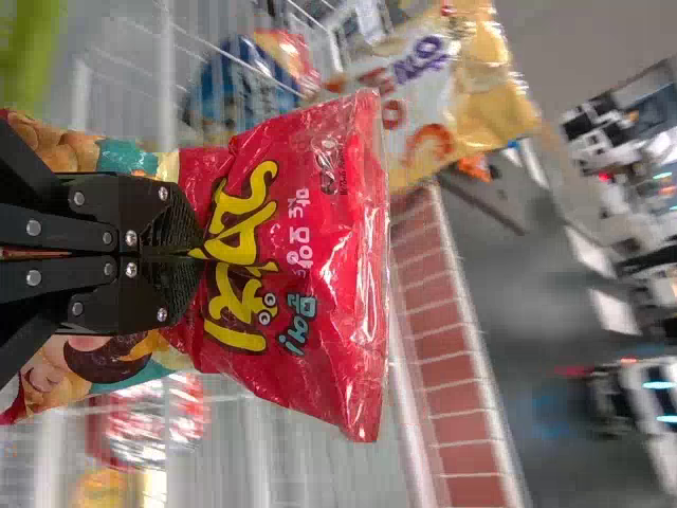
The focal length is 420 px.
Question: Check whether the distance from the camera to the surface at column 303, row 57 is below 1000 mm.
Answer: Yes.

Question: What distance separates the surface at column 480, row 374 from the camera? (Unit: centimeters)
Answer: Around 38.5 cm.

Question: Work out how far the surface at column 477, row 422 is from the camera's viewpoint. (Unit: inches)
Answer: Maybe 14.9 in.

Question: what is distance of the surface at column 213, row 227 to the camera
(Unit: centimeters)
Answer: I'd estimate 15.2 cm.

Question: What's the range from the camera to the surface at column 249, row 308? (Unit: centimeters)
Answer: That's 14.9 cm.

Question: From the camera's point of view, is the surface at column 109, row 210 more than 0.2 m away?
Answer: No.

